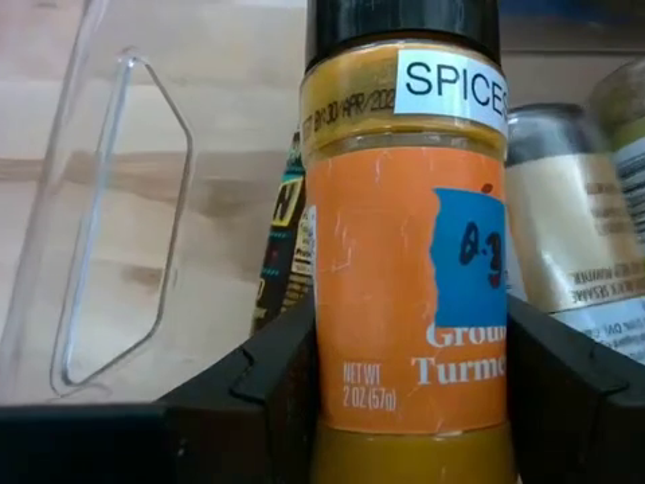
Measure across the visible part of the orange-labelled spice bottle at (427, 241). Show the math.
True span: about 3.6 cm
Endpoints: (316, 244), (504, 239)
Span in the image = sqrt((504 - 316)^2 + (244 - 239)^2) = 188 px
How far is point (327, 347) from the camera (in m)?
0.080
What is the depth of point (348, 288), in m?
0.078
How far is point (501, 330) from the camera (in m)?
0.082
